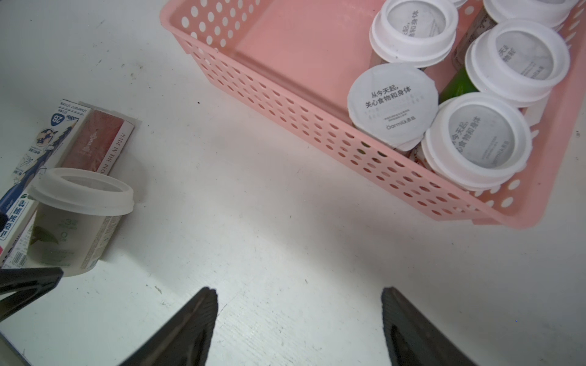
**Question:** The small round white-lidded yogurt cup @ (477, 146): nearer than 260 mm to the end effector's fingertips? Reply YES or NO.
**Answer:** YES

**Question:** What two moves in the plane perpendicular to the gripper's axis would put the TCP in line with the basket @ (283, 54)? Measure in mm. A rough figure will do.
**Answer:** left by 16 mm / up by 108 mm

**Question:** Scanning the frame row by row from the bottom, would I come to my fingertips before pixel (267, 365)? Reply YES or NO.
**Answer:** NO

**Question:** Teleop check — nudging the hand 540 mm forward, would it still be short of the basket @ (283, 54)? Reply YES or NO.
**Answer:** NO

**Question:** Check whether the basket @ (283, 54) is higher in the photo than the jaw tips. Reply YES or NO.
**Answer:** YES

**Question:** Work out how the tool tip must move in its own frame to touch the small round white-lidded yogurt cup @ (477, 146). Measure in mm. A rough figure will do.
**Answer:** right by 139 mm / up by 40 mm / forward by 90 mm

